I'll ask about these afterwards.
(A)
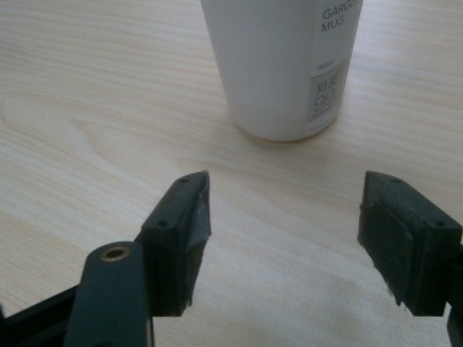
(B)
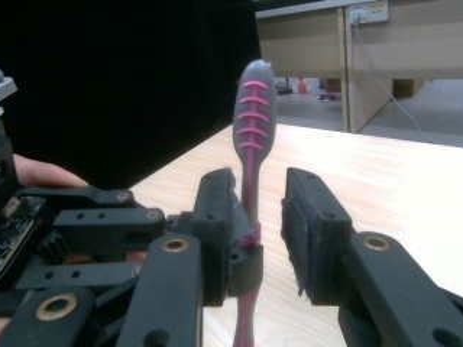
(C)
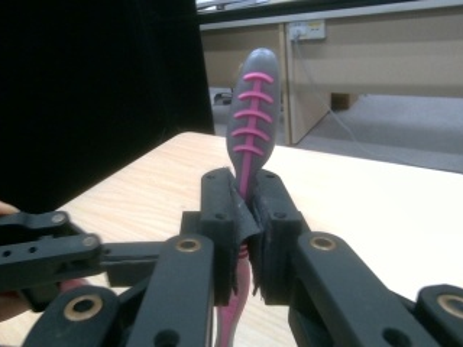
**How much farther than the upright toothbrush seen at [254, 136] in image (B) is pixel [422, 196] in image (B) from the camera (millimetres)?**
249 mm.

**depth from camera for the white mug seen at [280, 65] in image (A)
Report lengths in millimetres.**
137 mm, roughly.

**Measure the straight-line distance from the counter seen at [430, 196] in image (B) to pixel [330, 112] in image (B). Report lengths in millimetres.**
Somewhere around 1868 mm.

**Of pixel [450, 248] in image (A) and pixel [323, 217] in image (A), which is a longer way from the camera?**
Pixel [323, 217] in image (A) is farther.

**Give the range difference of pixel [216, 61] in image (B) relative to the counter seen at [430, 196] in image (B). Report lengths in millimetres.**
1098 mm.

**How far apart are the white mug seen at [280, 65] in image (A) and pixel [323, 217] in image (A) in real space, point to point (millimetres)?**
They're about 76 mm apart.

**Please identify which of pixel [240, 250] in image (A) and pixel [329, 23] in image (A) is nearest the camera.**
Pretty sure it's pixel [329, 23] in image (A).

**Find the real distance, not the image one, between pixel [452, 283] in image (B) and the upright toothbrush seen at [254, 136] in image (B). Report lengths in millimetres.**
They're about 255 mm apart.

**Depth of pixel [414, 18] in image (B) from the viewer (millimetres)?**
Roughly 1297 mm from the viewpoint.

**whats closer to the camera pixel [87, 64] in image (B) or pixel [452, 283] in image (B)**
Pixel [452, 283] in image (B) is closer to the camera.

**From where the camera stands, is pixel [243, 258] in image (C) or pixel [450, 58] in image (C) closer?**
The nearer one is pixel [243, 258] in image (C).

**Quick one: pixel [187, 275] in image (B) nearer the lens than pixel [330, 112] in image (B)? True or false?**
True

